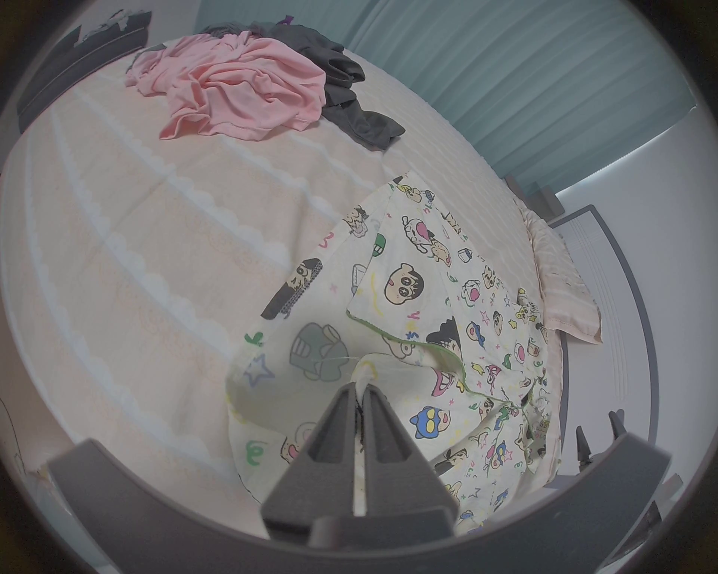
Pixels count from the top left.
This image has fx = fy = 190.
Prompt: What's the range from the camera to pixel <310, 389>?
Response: Its depth is about 0.130 m.

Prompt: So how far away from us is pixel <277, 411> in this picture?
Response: 0.114 m from the camera.

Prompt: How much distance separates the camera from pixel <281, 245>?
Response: About 0.154 m.

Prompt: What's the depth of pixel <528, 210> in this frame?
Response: Around 0.756 m.

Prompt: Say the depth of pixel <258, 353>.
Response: That's 0.122 m.

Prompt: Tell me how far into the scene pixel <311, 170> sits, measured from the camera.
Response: About 0.195 m from the camera.

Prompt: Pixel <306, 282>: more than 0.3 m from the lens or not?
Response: no

